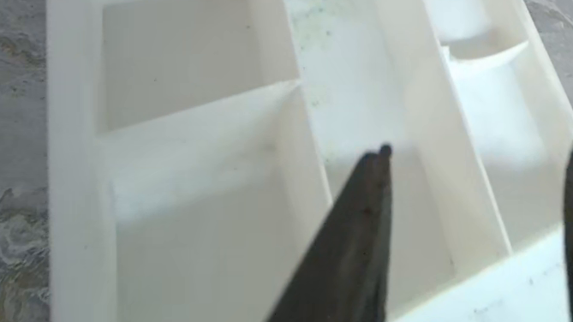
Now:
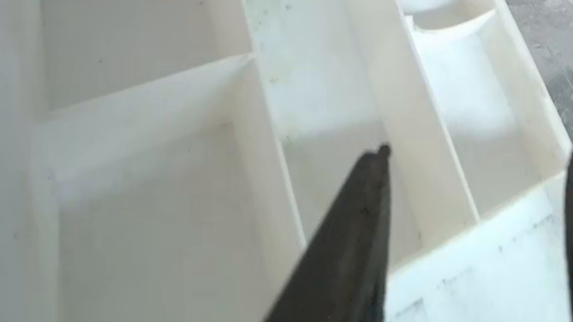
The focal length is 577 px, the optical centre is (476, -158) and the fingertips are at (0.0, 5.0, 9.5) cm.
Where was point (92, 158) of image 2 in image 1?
[146, 174]
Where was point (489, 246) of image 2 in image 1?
[520, 278]
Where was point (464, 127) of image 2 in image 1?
[497, 157]
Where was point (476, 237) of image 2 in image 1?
[508, 269]
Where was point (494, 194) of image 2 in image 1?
[526, 227]
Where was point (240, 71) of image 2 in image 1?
[287, 96]
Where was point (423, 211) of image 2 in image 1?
[455, 239]
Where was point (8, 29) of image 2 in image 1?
[81, 52]
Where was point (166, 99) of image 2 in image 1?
[218, 121]
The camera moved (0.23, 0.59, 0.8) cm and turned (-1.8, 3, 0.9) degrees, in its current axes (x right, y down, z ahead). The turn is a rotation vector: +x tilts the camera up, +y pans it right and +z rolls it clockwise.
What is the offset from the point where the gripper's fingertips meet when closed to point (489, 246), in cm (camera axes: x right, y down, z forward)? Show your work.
Same point in image 1: (520, 278)
Lens distortion: small
With the camera's turn undone = (520, 278) rotated by (1.8, -3, -0.9) degrees = (496, 248)
Disparity in x = 496 − 489 = 7 px, too small to triangulate
Depth by eye ≈ 20.2 cm
Right of the camera ≈ 0.5 cm
Down from the camera ≈ 13.2 cm
From the fingertips = (right, down, depth) − fingertips = (0.5, 13.2, 20.2) − (0.0, 5.0, 9.5) = (0.5, 8.2, 10.7) cm
Between the fingers? no
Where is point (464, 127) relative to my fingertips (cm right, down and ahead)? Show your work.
Same point in image 1: (497, 157)
Lens distortion: small
With the camera's turn undone = (497, 157) rotated by (1.8, -3, -0.9) degrees = (471, 134)
Disparity in x = 471 − 464 = 7 px, too small to triangulate
Depth by eye ≈ 22.7 cm
Right of the camera ≈ -0.5 cm
Down from the camera ≈ 10.5 cm
From the fingertips = (right, down, depth) − fingertips = (-0.5, 10.5, 22.7) − (0.0, 5.0, 9.5) = (-0.5, 5.5, 13.2) cm
Between the fingers? no
